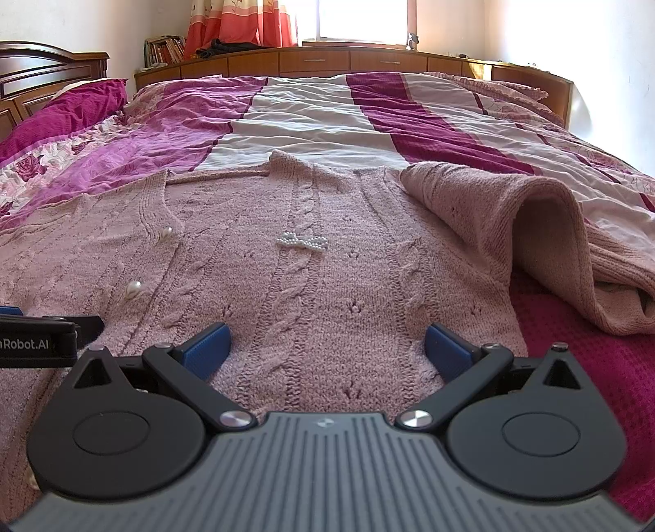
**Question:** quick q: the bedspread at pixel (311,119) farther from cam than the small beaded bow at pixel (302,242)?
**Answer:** Yes

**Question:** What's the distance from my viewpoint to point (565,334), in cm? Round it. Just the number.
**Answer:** 13

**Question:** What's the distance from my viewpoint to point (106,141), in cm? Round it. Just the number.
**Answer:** 67

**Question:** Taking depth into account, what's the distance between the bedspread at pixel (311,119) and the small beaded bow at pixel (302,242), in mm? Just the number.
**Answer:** 489

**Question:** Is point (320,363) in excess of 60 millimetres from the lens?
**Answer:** Yes

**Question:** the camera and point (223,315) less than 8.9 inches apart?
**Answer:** Yes

